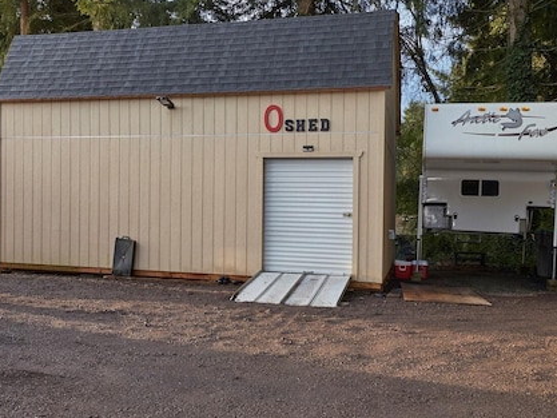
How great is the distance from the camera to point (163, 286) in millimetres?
8565

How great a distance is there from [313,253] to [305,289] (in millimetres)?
1065

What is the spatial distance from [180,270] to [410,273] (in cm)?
405

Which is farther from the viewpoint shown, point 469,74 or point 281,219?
point 469,74

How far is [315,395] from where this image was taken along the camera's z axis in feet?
12.3

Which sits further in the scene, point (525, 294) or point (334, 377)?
point (525, 294)

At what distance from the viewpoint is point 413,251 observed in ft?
38.7

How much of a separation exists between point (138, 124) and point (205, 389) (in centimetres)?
654

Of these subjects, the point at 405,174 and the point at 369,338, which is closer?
the point at 369,338

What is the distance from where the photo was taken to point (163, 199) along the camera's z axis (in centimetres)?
936

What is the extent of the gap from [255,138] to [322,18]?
2.41 metres

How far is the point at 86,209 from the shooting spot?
31.9 ft

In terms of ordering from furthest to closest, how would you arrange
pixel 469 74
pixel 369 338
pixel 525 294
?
pixel 469 74
pixel 525 294
pixel 369 338

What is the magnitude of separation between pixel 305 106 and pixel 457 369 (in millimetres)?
5329

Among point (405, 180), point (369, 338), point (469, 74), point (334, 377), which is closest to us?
point (334, 377)

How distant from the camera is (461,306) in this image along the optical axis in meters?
7.50

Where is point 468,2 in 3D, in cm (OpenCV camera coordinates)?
(527, -575, 1540)

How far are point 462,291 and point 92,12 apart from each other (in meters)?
10.4

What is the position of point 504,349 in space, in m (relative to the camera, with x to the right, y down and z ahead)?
(2.08, 1.30, 5.10)

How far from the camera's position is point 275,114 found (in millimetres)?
8888

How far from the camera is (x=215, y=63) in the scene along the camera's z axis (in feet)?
30.8

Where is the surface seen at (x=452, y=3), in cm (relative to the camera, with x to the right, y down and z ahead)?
(483, -573, 1544)

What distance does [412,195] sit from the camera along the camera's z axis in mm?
13001
